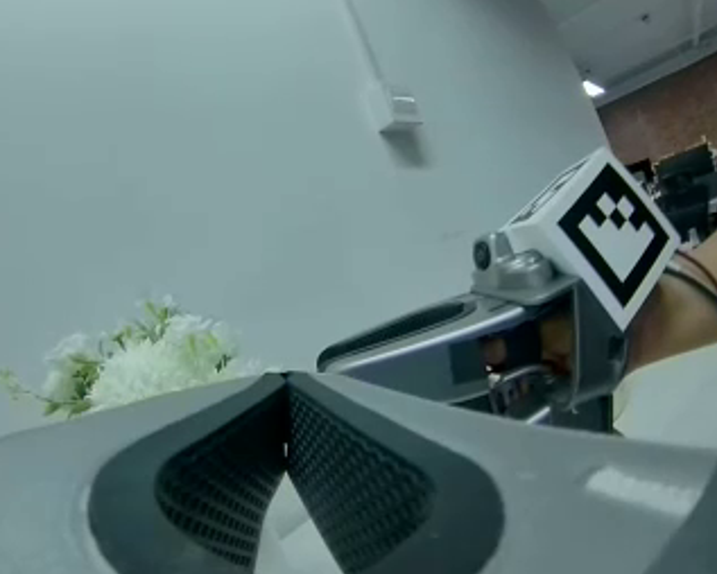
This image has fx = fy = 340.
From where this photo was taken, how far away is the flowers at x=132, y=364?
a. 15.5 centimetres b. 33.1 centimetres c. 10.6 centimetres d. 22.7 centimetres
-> a. 15.5 centimetres
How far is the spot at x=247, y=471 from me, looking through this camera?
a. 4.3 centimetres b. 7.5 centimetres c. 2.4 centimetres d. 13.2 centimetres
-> b. 7.5 centimetres
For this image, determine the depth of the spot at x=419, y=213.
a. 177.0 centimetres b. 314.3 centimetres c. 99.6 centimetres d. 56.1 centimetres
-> d. 56.1 centimetres
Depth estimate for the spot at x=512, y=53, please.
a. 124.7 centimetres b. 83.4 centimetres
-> b. 83.4 centimetres
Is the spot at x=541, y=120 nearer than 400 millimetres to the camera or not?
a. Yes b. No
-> b. No
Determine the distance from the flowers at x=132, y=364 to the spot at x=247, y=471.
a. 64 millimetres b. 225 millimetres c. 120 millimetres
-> c. 120 millimetres
